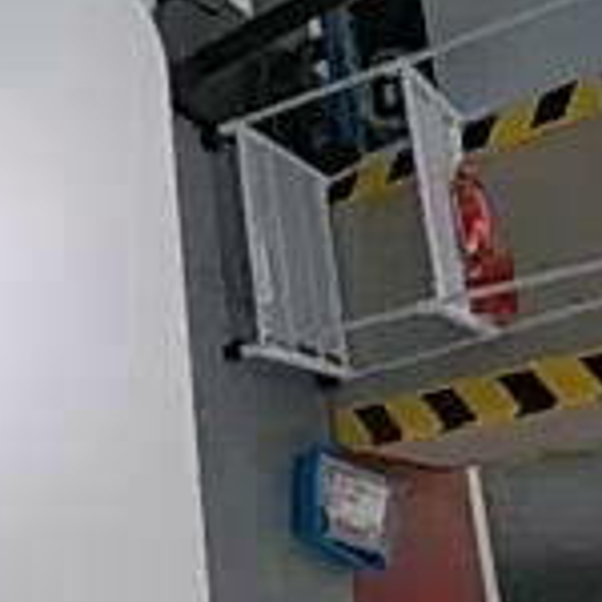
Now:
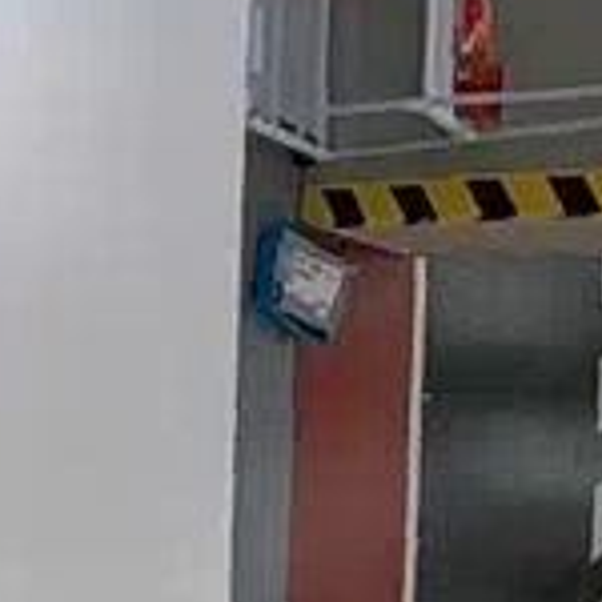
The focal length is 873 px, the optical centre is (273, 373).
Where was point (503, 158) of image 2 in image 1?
[532, 347]
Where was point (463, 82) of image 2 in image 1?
[475, 279]
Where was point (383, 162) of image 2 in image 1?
[410, 371]
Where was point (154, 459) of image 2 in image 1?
out of view
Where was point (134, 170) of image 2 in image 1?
[32, 344]
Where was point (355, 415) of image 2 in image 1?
out of view
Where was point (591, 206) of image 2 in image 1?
out of view
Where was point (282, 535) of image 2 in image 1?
out of view
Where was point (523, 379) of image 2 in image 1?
out of view
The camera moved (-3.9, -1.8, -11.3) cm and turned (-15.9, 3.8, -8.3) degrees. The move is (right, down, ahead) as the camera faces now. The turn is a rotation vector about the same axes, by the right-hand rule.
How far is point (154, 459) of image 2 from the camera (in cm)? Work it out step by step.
Same point in image 1: out of view, so can't triangulate
Depth ≈ 45.8 cm
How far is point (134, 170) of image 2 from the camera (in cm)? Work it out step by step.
Same point in image 1: (32, 344)
Lens distortion: small
With the camera's turn undone = (32, 344) rotated by (15.9, -3.8, 8.3) degrees = (-22, 47)
Parallax in x = -22 − 134 = -156 px
Pixels from centre = -22 − 273 = -295 px
Depth = (focal length × move right − pixels from centre × move ahead) / parallax = (873 × (-3.9) − (-295) × (-11.3)) / (-156) = (-3404.7 − 3333.5) / (-156) = -6738.2 / (-156) = 43.2 cm
